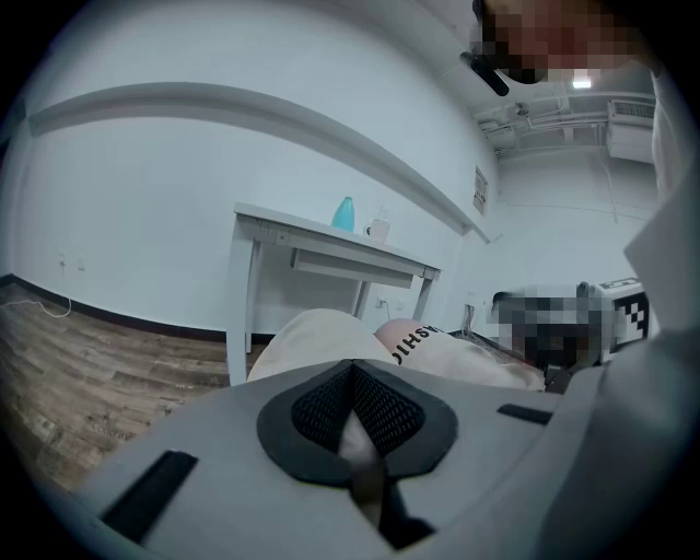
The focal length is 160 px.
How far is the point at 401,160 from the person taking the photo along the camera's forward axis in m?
0.999

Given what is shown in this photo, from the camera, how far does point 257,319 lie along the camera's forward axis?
0.939 meters

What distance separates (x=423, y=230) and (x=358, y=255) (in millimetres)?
1217

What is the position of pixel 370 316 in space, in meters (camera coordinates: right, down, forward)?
(0.149, 0.309, 1.352)

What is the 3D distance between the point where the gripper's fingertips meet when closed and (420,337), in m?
0.165

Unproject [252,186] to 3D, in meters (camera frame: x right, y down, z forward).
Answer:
(-0.564, -0.526, 0.769)

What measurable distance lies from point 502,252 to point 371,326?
211.5cm

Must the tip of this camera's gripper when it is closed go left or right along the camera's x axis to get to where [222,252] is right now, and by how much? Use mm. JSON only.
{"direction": "left", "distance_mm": 730}

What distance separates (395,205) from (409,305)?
942mm

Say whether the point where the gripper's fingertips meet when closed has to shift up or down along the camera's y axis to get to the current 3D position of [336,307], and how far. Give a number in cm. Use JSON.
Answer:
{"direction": "down", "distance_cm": 15.1}

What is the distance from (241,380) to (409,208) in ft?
5.029

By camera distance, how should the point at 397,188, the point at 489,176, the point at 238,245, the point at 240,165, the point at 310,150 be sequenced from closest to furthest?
1. the point at 238,245
2. the point at 240,165
3. the point at 310,150
4. the point at 397,188
5. the point at 489,176

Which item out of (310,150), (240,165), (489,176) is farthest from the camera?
(489,176)

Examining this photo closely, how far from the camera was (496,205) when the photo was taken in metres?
1.852

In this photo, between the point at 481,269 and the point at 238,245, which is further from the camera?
the point at 481,269

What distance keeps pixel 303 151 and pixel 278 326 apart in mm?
1133

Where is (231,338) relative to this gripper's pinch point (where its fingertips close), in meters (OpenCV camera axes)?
(-0.320, 0.098, 0.246)

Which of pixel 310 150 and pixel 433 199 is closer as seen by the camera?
pixel 310 150

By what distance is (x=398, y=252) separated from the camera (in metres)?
0.530

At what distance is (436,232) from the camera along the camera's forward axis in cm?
152.9

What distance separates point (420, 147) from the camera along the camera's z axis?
1.044 m

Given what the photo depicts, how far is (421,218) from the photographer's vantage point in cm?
139.5

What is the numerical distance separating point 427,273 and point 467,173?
1630mm

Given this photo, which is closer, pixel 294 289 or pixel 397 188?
pixel 294 289

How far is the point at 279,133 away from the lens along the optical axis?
2.459ft

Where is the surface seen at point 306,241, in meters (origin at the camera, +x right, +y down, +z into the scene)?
(-0.117, -0.099, 0.407)

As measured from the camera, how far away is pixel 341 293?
116.8 centimetres
